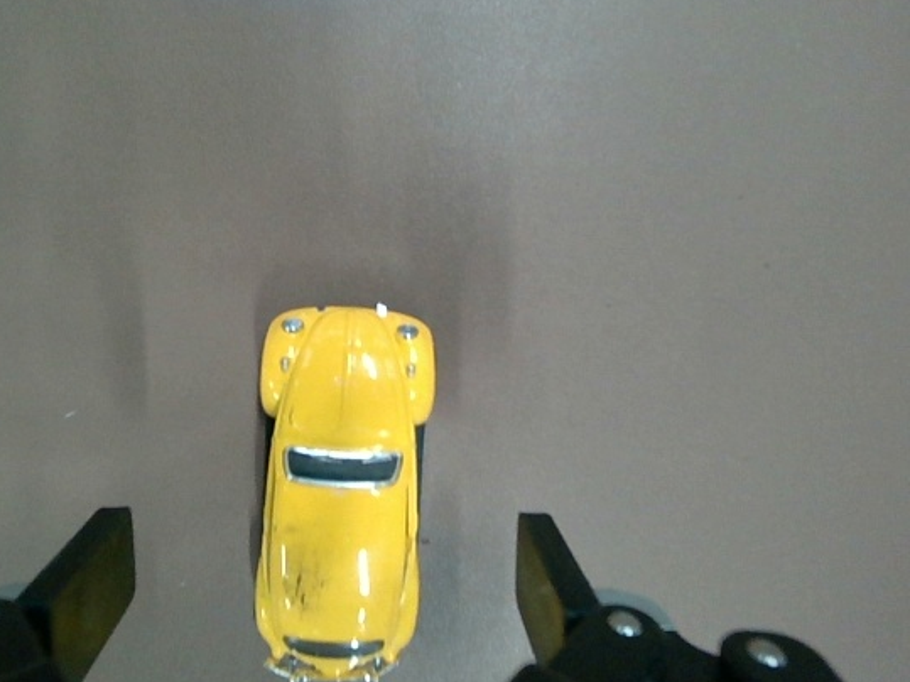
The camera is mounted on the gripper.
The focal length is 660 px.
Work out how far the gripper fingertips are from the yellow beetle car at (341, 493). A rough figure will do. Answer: 1 centimetre away.
